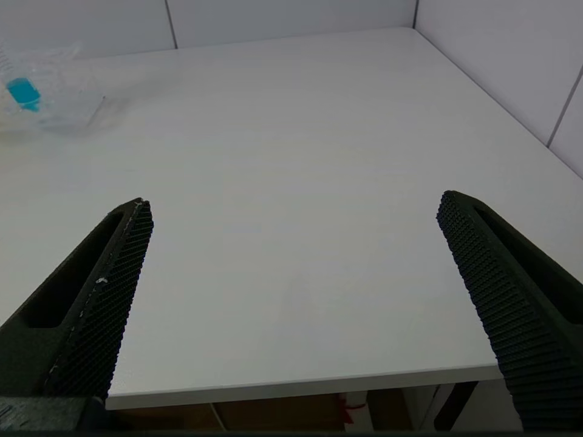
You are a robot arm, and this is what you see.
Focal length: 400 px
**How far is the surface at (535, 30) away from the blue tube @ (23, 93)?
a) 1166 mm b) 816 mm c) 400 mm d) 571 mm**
d)

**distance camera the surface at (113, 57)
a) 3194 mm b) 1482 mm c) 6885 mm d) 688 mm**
d)

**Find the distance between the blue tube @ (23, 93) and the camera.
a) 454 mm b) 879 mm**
a)

